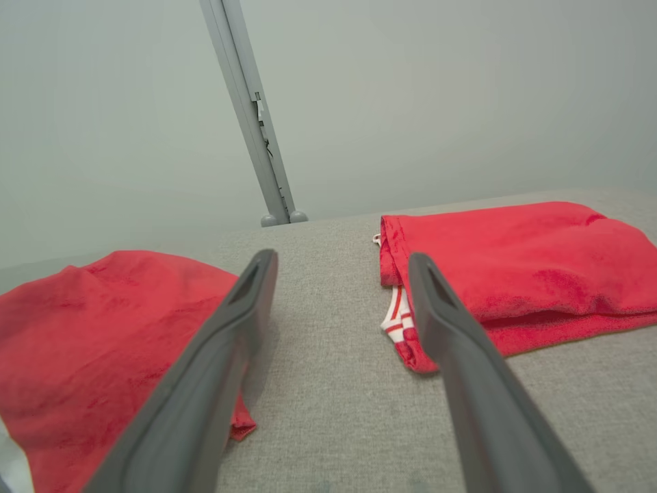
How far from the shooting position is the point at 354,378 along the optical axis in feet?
0.72

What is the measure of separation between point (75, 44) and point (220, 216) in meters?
0.42

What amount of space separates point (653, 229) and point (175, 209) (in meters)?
0.86

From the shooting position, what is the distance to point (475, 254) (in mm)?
260

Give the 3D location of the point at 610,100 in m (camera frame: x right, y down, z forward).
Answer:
(0.528, -0.275, 0.585)

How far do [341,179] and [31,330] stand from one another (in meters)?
0.62

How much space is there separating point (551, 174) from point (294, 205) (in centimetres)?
56.0

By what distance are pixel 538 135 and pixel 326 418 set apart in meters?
0.68

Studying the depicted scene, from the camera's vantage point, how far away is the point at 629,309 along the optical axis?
206mm

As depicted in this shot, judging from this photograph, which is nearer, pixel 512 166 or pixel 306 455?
pixel 306 455

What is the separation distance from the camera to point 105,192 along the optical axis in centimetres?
81.6

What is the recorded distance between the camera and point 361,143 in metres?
0.69

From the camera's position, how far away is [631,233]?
0.841 feet

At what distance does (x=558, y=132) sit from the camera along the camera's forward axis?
0.63 meters

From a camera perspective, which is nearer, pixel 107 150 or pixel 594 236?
pixel 594 236

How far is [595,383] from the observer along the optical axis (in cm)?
18.5

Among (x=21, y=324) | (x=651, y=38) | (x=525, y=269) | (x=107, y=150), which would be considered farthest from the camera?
(x=107, y=150)

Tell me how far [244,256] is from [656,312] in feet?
1.21

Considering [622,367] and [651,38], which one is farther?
[651,38]

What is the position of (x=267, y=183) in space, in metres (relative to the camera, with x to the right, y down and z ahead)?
(-0.135, -0.141, 0.766)

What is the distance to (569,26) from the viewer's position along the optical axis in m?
0.54

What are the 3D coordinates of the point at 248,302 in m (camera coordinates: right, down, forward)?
(-0.020, 0.014, 0.086)

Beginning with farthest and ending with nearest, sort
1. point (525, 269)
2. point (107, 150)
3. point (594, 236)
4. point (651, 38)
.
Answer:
point (107, 150) > point (651, 38) > point (594, 236) > point (525, 269)
